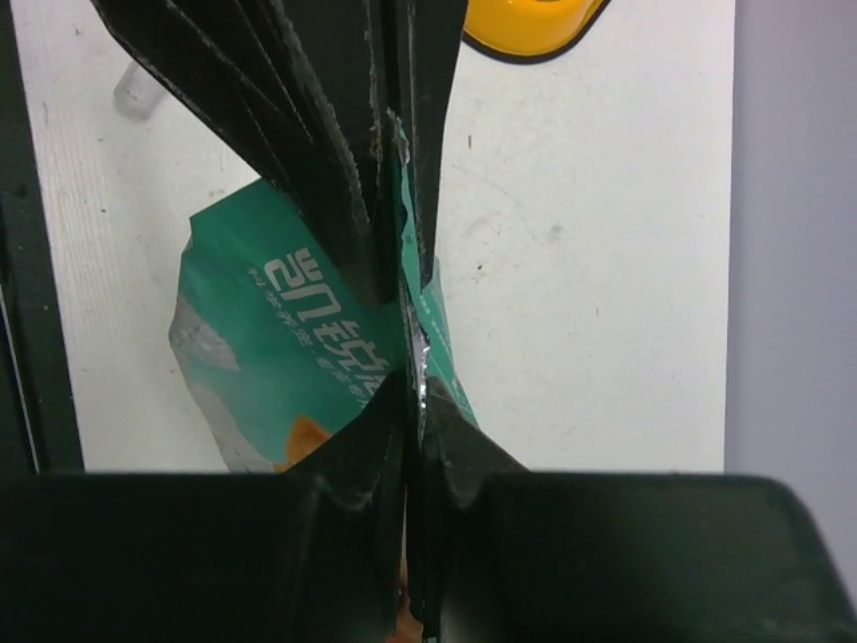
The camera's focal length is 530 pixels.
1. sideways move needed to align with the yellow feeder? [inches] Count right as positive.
3.1
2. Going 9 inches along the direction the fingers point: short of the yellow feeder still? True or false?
True.
